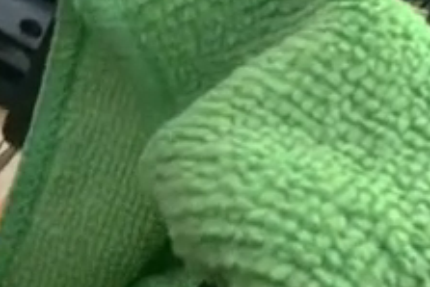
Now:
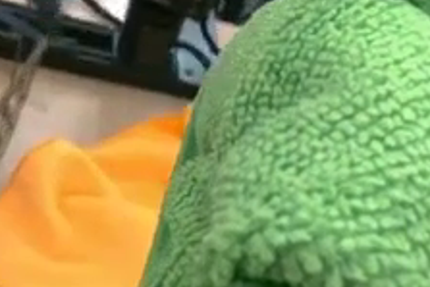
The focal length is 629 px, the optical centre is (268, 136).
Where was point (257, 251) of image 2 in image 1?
moved
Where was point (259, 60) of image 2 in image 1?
moved
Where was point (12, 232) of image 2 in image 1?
out of view
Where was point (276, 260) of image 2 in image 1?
moved
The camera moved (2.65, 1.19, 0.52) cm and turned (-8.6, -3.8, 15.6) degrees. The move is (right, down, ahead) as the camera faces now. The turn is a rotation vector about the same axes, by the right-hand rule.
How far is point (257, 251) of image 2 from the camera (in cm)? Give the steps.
In image 1: it moved, so can't triangulate
Estimated depth ~ 6.1 cm
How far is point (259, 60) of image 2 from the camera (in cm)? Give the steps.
In image 1: it moved, so can't triangulate
Estimated depth ~ 8.5 cm
